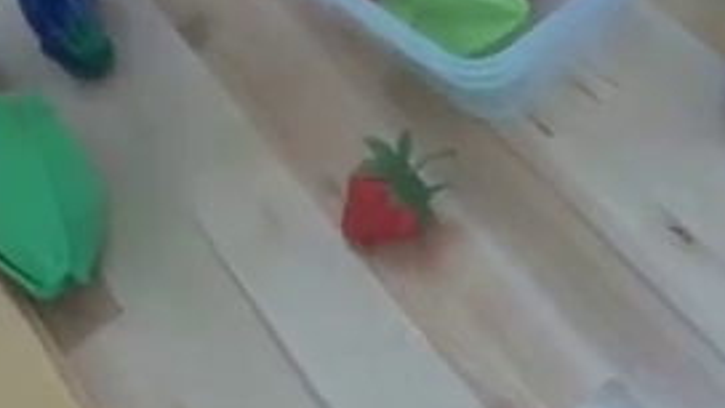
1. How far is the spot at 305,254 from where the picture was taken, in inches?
14.1 in
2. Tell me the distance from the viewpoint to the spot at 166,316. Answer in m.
0.358 m
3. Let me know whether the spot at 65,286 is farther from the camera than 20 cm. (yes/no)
yes
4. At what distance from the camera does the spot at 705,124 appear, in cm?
34.5 cm
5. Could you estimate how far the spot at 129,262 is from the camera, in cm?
37.8 cm
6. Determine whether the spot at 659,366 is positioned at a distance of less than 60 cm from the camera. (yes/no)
yes
